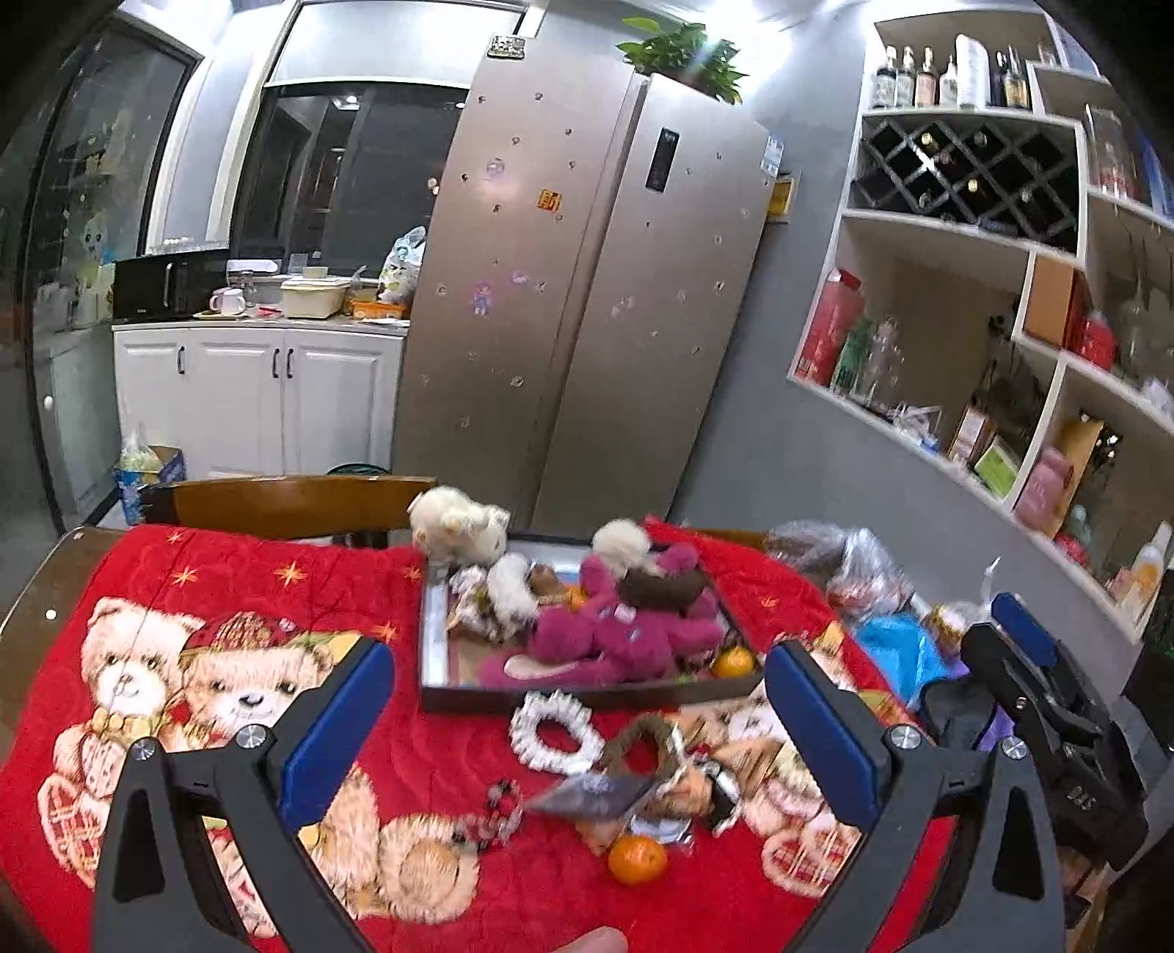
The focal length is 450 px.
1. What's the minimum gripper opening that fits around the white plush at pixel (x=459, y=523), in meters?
0.069 m
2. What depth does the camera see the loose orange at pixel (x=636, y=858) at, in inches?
8.7 in
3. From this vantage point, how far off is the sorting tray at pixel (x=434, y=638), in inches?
14.4 in
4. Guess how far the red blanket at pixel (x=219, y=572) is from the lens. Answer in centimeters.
34.4 cm
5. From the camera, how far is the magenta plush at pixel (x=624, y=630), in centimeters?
36.9 cm
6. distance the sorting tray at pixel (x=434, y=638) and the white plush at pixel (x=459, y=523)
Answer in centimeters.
10.4 cm
